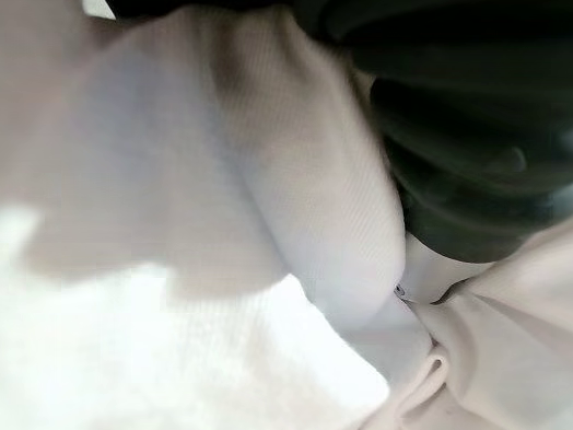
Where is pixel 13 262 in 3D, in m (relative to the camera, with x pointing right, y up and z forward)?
(-0.059, -0.010, 0.073)

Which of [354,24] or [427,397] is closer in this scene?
[354,24]

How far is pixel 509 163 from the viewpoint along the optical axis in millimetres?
63

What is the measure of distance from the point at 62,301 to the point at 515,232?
0.325 ft

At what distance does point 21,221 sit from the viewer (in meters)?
0.073

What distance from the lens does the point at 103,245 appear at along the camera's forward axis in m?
0.076

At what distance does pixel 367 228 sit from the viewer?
0.068m

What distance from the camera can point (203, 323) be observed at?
66 millimetres

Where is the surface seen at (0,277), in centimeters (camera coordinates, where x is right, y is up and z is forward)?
(-6.1, -1.3, 7.2)

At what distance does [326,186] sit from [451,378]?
0.215 ft

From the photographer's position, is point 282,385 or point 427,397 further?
point 427,397

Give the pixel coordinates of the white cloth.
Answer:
[196,291]

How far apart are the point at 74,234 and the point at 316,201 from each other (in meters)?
0.054

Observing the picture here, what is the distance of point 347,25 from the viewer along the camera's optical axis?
0.205 ft

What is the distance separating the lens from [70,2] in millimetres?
74

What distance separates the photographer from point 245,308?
6.5 cm
